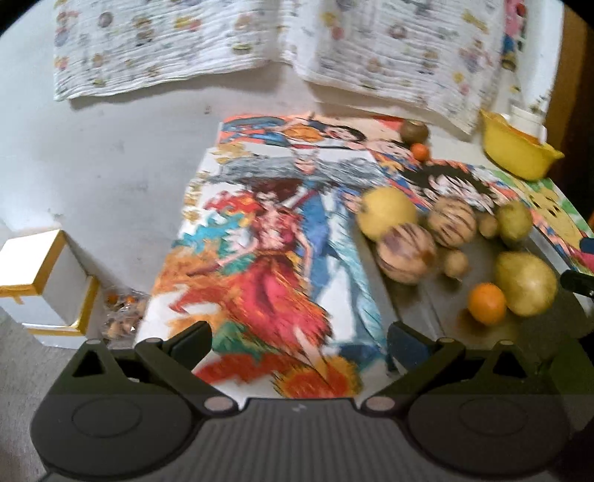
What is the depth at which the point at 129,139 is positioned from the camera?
1.582 ft

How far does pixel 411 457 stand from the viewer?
3.9 cm

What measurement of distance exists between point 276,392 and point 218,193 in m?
0.209

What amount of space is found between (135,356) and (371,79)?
544mm

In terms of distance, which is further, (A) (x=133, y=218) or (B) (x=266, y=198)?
(A) (x=133, y=218)

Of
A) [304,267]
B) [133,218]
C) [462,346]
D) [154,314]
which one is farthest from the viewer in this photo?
[133,218]

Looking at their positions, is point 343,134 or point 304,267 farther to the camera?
point 343,134

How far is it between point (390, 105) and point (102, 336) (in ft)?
3.524

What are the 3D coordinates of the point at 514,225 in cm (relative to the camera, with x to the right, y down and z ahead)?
(25.0, -3.6, 24.9)

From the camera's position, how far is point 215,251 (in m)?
0.242

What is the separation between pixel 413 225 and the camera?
0.683ft

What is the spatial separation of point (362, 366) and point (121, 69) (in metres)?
0.615

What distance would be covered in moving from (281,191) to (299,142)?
18.1cm

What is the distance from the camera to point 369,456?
4.1cm

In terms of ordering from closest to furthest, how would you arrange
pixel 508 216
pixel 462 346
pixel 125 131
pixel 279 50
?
pixel 462 346
pixel 508 216
pixel 279 50
pixel 125 131

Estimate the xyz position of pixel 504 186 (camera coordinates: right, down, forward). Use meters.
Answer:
(0.368, -0.126, 0.385)

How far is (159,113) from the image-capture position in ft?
1.501

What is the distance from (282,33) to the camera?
0.370 metres

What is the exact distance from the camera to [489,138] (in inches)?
17.89

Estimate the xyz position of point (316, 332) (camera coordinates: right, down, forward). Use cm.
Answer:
(1.2, 5.4, 19.2)

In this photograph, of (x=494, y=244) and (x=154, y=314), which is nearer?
(x=154, y=314)

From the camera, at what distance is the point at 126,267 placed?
0.752 meters

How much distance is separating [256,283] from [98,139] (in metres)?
0.567
